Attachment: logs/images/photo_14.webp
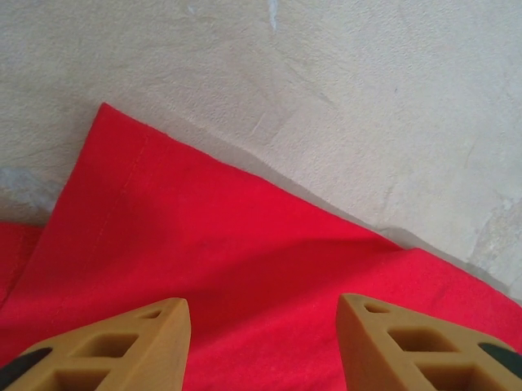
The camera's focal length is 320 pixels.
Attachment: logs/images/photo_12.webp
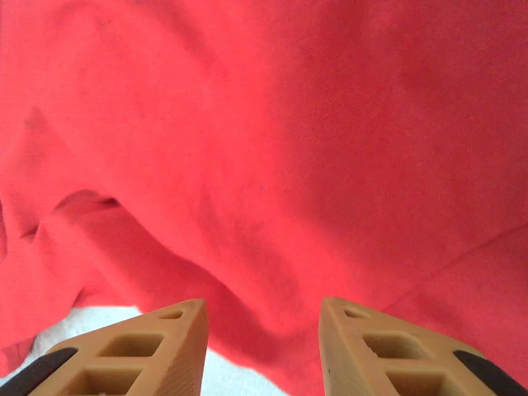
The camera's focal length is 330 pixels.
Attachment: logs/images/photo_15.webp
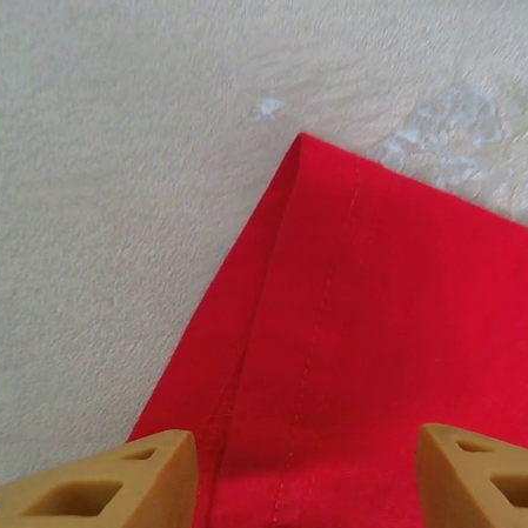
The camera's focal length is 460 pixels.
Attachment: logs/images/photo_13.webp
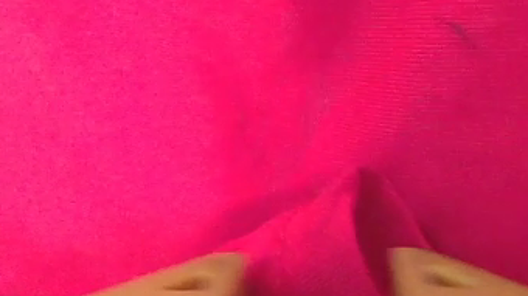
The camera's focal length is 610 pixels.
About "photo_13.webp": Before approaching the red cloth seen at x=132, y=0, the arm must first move 0.035 m left and 0.031 m up.
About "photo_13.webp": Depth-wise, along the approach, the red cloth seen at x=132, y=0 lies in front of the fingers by 0.036 m.
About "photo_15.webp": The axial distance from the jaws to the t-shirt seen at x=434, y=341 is 0.026 m.
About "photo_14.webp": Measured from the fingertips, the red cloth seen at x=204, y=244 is 0.038 m away.
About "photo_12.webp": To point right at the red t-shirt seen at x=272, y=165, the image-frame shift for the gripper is up.
